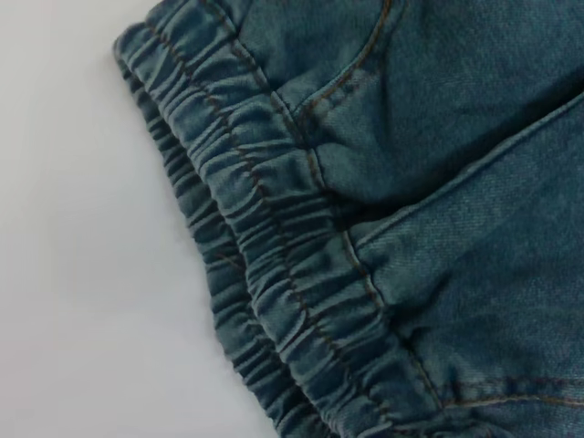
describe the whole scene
A blue denim garment lies on a plain white surface, with its bunched elastic waistband running diagonally from the upper left to the bottom. Brown stitching runs along the waistband and the curved pocket edge near the top. No gripper fingers are visible.

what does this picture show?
A close-up of a blue denim garment with a gathered elastic waistband, lying on a white surface.

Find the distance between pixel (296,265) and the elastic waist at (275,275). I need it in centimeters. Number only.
0.9

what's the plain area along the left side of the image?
It's a smooth white surface that the garment is lying on.

